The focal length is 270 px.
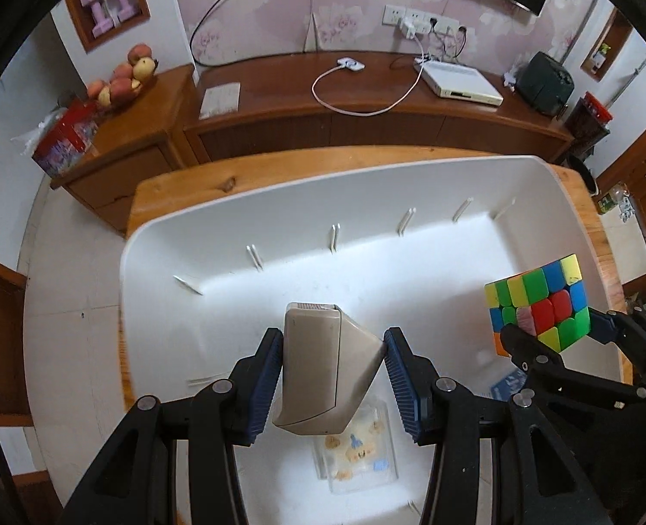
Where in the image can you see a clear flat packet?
[356, 453]

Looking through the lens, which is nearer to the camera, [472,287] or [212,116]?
[472,287]

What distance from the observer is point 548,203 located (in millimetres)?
161

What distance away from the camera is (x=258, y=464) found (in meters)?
0.149

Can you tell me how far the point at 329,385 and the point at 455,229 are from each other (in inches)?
7.39

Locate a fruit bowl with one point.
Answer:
[123,77]

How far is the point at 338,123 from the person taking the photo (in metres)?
0.752

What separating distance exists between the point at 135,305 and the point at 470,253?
252 mm

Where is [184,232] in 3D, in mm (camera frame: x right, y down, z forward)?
(-79, -17, 135)

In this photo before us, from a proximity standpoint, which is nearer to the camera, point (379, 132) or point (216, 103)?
point (216, 103)

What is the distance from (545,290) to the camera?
0.361ft

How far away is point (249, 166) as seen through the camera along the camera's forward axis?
0.772 ft

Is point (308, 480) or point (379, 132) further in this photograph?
point (379, 132)

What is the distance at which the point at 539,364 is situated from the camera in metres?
0.087

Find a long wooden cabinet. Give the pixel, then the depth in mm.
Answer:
(375, 94), 709 mm

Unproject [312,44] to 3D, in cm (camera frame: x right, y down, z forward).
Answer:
(-5.0, -85.5, 78.1)

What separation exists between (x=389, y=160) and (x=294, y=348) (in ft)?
0.694

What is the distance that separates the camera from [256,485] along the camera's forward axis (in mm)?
141

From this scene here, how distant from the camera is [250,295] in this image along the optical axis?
7.58 inches

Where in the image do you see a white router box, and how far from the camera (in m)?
(459, 84), 0.716 m

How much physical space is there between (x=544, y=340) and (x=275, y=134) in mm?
841

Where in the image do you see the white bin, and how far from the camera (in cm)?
(288, 202), 14.1 cm
